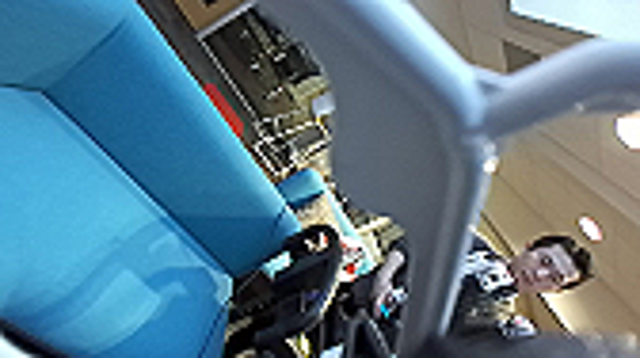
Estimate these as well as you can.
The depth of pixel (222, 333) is 43.9 inches.
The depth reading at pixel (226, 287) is 49.0 inches.
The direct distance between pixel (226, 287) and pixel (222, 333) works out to 6.8 inches.
